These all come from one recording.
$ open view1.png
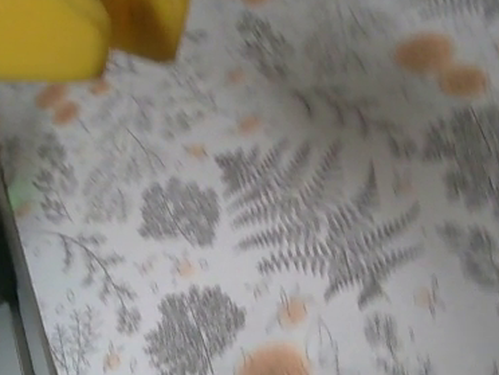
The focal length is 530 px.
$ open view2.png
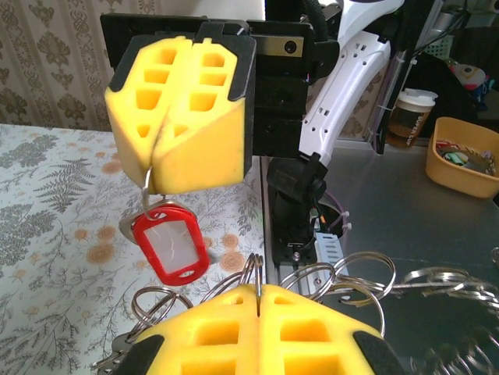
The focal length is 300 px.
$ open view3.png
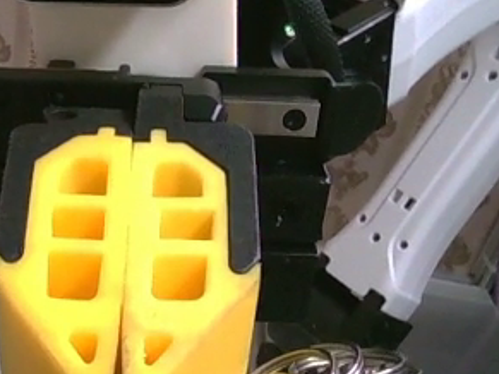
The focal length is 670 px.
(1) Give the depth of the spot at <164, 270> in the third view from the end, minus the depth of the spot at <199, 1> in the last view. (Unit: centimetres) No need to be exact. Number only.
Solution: 17
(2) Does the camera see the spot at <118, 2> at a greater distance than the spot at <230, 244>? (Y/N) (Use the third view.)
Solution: Y
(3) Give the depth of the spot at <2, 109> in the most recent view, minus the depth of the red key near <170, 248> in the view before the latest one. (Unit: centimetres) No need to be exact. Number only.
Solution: 4
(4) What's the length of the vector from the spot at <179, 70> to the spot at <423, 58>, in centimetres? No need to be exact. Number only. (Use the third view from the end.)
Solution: 20
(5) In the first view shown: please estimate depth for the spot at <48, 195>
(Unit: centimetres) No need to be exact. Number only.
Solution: 41
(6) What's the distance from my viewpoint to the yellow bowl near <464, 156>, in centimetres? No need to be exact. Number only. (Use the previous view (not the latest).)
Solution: 74
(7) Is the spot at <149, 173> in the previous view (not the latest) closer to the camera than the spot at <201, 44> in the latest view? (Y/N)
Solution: Y
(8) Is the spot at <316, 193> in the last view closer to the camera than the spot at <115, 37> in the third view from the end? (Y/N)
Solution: N
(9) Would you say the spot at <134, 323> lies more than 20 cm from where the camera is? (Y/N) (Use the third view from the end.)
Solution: Y
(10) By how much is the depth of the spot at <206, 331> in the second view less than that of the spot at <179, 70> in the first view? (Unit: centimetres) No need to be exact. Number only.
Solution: 38
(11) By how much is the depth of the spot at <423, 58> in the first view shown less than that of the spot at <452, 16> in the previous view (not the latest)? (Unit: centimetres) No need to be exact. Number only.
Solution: 22
